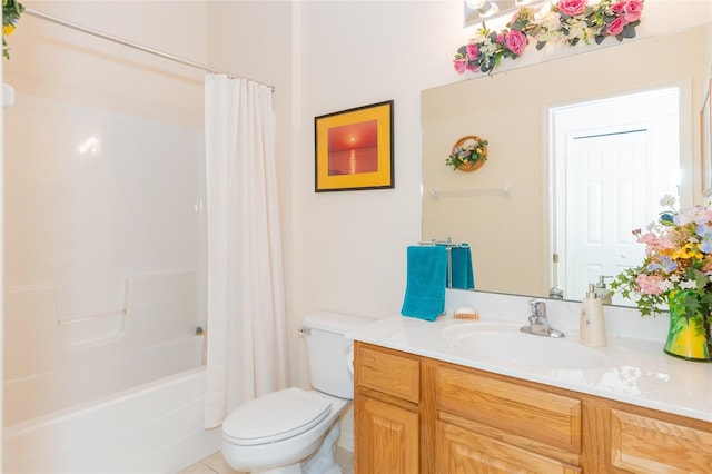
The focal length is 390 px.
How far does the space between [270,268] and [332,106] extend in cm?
94

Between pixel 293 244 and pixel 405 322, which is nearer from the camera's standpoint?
pixel 405 322

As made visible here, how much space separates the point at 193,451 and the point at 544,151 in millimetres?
2113

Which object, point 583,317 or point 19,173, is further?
point 19,173

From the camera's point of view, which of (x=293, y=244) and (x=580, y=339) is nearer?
(x=580, y=339)

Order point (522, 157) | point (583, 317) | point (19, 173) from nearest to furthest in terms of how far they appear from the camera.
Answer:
point (583, 317)
point (522, 157)
point (19, 173)

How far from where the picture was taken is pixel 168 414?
1.85 m

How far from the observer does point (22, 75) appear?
2070 mm

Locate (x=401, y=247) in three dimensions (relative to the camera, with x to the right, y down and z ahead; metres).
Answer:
(0.21, 0.05, 1.88)

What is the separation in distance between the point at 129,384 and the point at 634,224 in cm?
267

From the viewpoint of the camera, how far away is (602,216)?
4.58 feet

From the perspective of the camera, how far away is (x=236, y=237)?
79.2 inches

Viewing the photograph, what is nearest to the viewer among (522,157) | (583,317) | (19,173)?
(583,317)

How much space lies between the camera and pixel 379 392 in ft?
4.46

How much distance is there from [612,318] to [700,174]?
53 cm

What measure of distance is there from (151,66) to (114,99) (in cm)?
37

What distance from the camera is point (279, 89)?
2299mm

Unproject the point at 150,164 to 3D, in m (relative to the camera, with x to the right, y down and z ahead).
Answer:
(-1.33, -0.47, 2.55)

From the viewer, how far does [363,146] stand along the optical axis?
2.00 meters

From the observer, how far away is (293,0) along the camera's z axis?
2227mm

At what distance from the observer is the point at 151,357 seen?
246 cm

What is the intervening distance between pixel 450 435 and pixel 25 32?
2.81 m

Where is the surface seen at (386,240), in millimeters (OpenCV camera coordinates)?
(150, 19, 1935)
